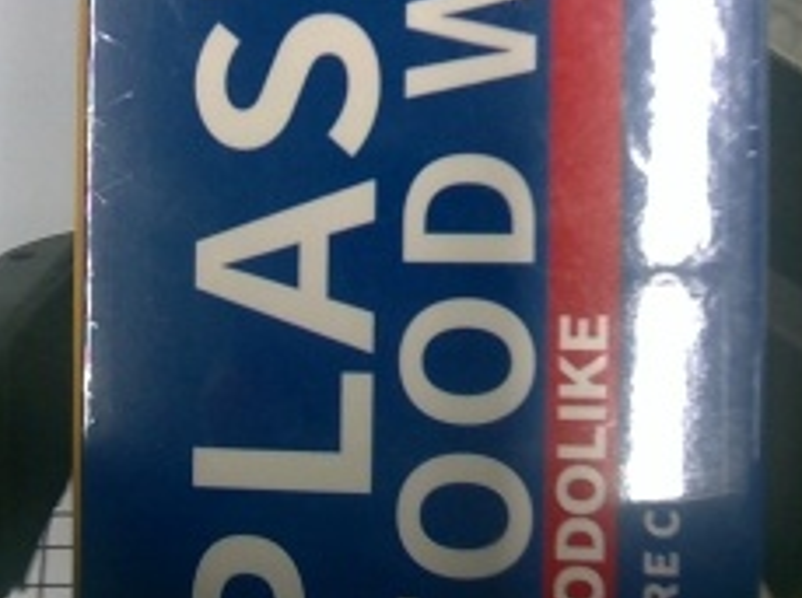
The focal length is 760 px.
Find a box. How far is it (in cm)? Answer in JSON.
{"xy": [429, 99], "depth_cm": 7.1}
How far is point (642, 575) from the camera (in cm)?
7.0
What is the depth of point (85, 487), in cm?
7.6
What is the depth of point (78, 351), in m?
0.08
